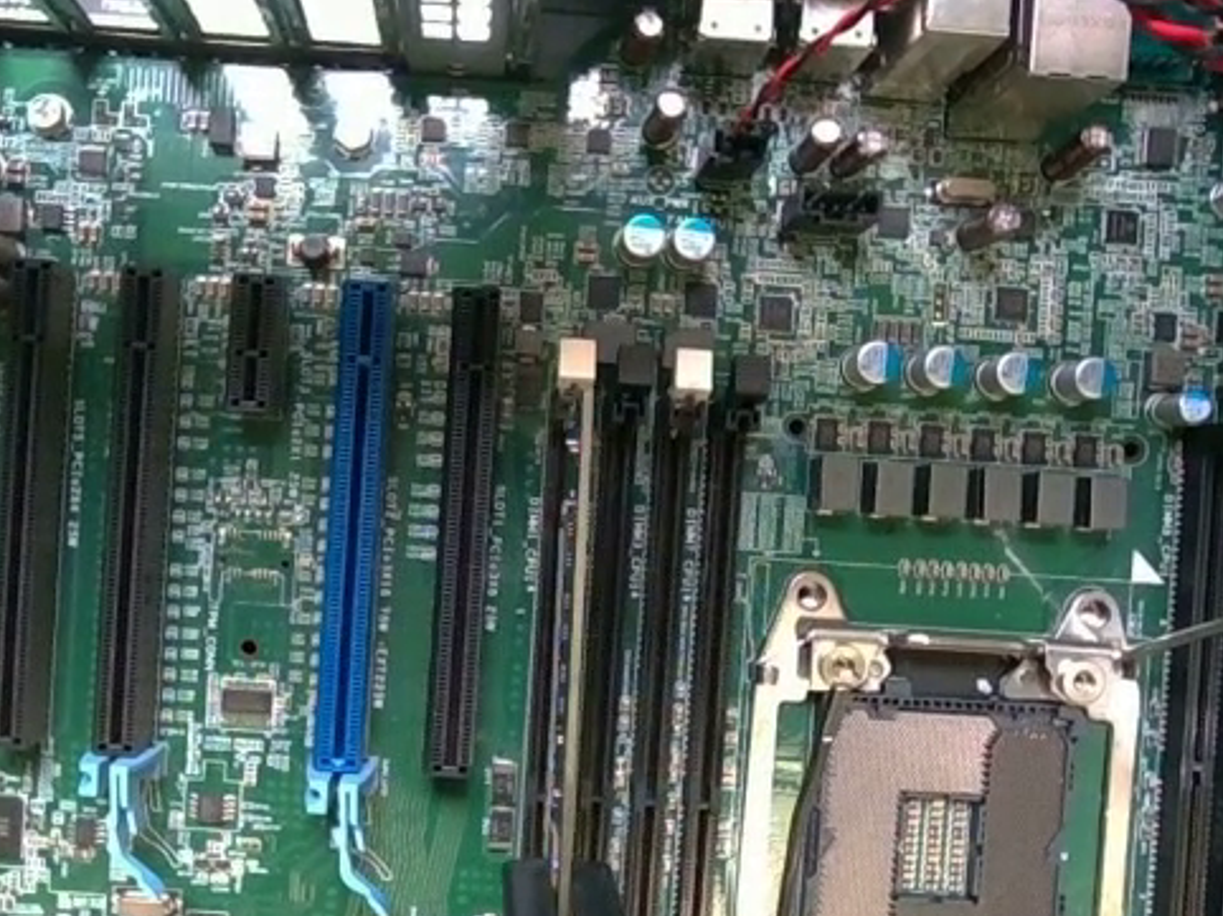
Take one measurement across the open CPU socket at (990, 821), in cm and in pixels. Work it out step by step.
True size ≈ 7.8 cm
Edge pixels: (742, 808), (1132, 830)
Size in pixels = √((1132 - 742)² + (830 - 808)²) = 391 px
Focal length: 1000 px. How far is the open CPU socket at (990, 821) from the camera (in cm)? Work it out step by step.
Depth = focal length · true size / size in pixels = 1000 · 7.8 / 391 = 19.9 cm
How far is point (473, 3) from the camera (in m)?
0.167
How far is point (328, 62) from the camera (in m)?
0.191
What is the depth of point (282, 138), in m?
0.192
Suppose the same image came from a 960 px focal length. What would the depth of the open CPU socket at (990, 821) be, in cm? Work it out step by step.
Depth = focal length · true size / size in pixels = 960 · 7.8 / 391 = 19.2 cm
